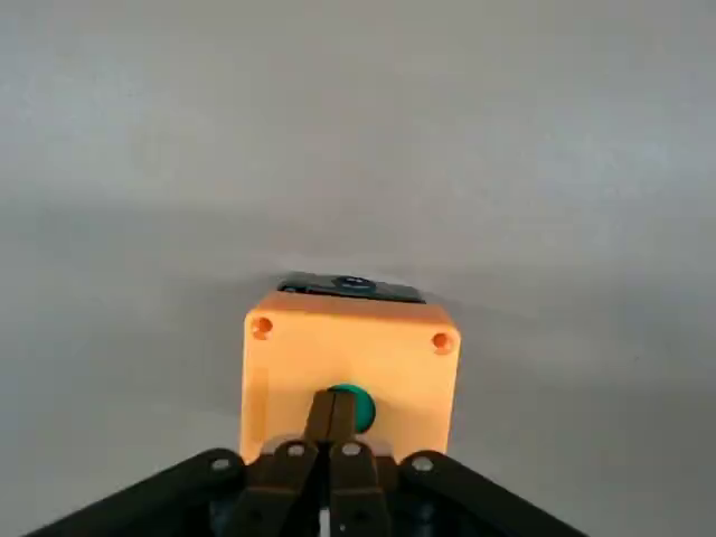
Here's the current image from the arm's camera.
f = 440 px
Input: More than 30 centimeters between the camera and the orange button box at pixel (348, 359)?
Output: No
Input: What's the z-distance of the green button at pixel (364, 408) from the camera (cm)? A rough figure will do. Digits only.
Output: 16
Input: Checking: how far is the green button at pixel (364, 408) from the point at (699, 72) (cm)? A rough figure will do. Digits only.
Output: 23
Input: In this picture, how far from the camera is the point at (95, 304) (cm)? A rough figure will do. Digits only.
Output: 23
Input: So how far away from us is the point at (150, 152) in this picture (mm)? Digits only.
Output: 219
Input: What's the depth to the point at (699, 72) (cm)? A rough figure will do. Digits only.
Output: 21
